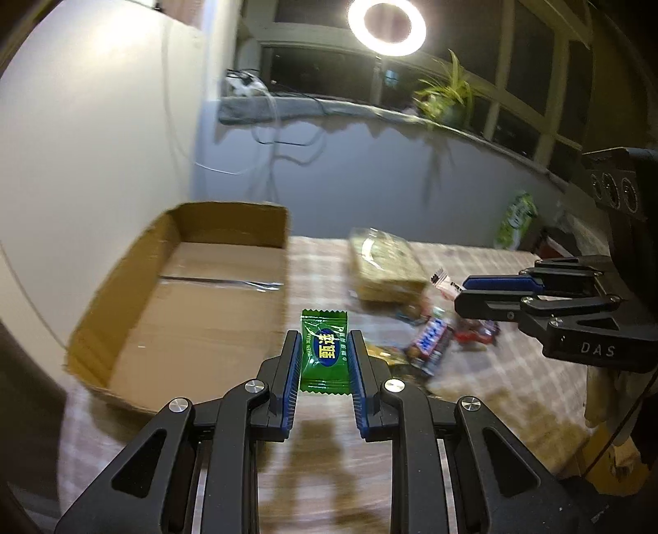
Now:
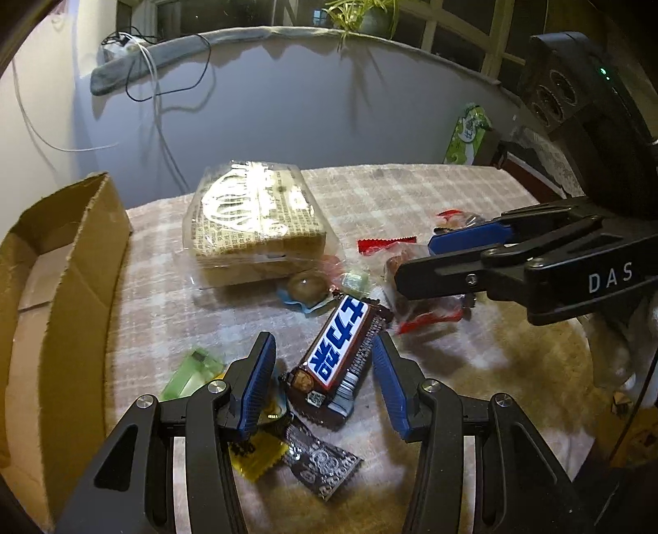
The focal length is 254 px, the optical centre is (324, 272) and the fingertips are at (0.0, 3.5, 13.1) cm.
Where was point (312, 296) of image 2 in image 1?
[416, 315]
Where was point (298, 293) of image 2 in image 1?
[409, 312]
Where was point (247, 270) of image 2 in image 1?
[387, 294]
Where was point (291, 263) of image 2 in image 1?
[412, 295]
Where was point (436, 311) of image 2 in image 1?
[480, 333]
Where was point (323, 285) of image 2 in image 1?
[421, 311]
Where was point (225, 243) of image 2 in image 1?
[381, 276]
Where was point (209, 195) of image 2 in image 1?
[366, 247]
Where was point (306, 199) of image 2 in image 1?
[416, 262]
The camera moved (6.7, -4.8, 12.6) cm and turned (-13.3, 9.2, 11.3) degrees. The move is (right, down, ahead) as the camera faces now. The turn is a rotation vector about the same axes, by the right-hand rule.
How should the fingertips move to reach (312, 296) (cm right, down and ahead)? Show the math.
In image 1: (416, 315)
Lens distortion: too large to triangulate
Estimated depth ≈ 15.6 cm
Right of the camera = (x − centre x) × depth ÷ focal length = (312 − 324) × 15.6 ÷ 254 = -0.7 cm
Down from the camera = (y − centre y) × depth ÷ focal length = (296 − 272) × 15.6 ÷ 254 = 1.5 cm
Offset = (right, down, depth) − fingertips = (-0.7, 1.5, 15.6) − (0.0, 3.5, 13.1) = (-0.7, -2.0, 2.5) cm
Would closing now pinch that exact spot? no
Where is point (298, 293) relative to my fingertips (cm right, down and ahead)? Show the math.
In image 1: (409, 312)
Lens distortion: too large to triangulate
Estimated depth ≈ 15.4 cm
Right of the camera = (x − centre x) × depth ÷ focal length = (298 − 324) × 15.4 ÷ 254 = -1.6 cm
Down from the camera = (y − centre y) × depth ÷ focal length = (293 − 272) × 15.4 ÷ 254 = 1.3 cm
Offset = (right, down, depth) − fingertips = (-1.6, 1.3, 15.4) − (0.0, 3.5, 13.1) = (-1.6, -2.2, 2.3) cm
Would closing now pinch that exact spot? no
